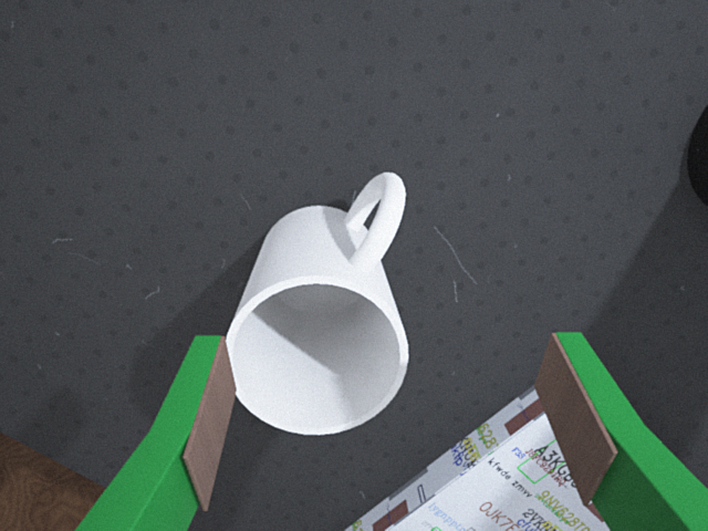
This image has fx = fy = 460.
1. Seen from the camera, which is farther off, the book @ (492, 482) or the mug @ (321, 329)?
The book
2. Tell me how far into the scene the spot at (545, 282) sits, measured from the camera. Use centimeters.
Roughly 29.5 cm
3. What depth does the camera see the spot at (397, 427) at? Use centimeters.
Roughly 32.7 cm
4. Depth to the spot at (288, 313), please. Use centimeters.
Roughly 27.5 cm
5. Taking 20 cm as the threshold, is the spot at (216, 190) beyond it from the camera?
Yep
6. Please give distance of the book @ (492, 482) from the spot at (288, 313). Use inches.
Roughly 7.3 in
